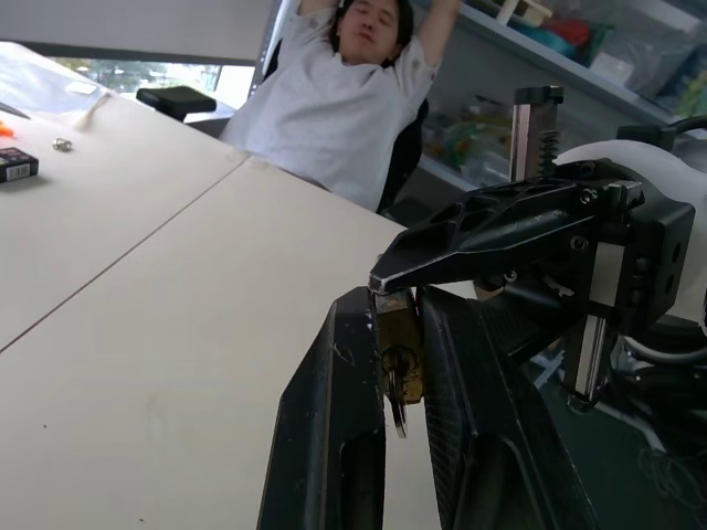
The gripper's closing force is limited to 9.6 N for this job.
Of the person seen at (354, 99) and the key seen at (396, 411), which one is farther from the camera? the person
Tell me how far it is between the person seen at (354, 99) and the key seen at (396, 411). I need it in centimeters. 93.2 cm
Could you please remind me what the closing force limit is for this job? 9.6 N
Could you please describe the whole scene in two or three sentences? A black robotic gripper is positioned over a pale tabletop with a thin seam running across it, and it has a small brass-coloured padlock with a key between its fingers. Beyond the table, a person in a light T-shirt leans back in a chair with both arms raised. Shelves of assorted items stand behind on the right, and a window lets in light on the left.
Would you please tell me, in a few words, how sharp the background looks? Slightly soft and a little blurry.
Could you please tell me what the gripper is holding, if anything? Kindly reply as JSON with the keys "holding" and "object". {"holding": true, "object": "brass-coloured padlock with a key"}
